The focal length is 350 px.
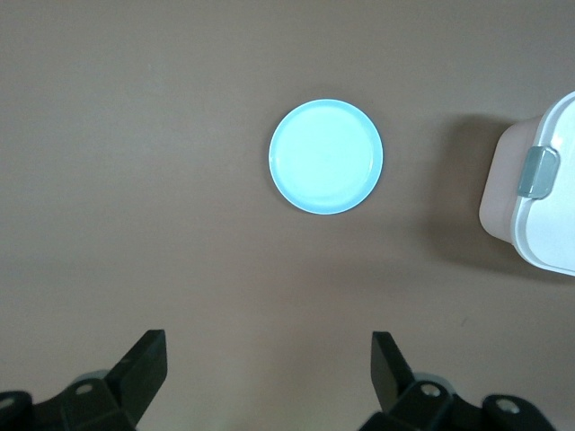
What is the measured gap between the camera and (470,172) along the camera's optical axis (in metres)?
0.591

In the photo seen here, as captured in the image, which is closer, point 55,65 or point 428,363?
point 55,65

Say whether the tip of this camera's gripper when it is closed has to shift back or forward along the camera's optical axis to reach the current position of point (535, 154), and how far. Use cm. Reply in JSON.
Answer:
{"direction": "forward", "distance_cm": 27.4}

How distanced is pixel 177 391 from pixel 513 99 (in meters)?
0.781

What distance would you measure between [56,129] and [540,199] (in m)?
0.734

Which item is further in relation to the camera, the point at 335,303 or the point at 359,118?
the point at 335,303

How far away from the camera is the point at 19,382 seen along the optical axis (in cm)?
63.3

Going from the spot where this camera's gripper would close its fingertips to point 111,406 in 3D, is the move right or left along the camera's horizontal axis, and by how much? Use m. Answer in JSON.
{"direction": "left", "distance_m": 0.039}

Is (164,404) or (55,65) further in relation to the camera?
(164,404)

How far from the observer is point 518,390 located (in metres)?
0.645

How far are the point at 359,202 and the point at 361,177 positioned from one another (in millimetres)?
42

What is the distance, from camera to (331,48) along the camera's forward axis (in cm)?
56.3

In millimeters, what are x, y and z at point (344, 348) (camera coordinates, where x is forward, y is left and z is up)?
(631, -98, -235)

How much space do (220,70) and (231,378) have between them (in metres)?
0.540

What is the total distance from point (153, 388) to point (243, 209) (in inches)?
18.49

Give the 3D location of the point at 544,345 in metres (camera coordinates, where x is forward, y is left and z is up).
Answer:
(0.633, -0.467, -0.231)

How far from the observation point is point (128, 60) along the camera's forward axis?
0.563 metres

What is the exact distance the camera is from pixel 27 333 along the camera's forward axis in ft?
2.039

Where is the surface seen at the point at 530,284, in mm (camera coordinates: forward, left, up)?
(618, -430, -116)

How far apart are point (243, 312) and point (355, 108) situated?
39.6 cm

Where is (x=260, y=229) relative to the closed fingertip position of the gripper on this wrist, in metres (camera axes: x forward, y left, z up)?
(0.437, 0.042, 0.045)

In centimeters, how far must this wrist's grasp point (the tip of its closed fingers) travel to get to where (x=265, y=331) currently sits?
48.3

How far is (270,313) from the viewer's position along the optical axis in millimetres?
621

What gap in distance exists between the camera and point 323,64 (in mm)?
566

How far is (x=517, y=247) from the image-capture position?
46.2 centimetres
